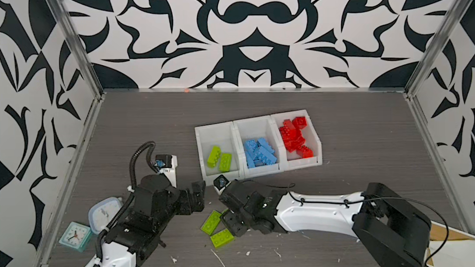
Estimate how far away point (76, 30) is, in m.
1.082
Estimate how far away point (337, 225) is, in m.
0.554
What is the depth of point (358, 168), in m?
1.041
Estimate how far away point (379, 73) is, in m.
1.243
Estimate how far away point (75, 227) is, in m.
0.882
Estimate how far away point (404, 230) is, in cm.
51.0
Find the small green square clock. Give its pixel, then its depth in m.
(77, 235), 0.872 m
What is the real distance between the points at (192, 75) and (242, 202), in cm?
66.3
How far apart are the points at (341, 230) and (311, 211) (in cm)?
5.7
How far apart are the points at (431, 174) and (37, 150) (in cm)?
118.2
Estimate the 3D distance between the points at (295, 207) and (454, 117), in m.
0.728
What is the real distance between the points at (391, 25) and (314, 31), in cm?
24.9
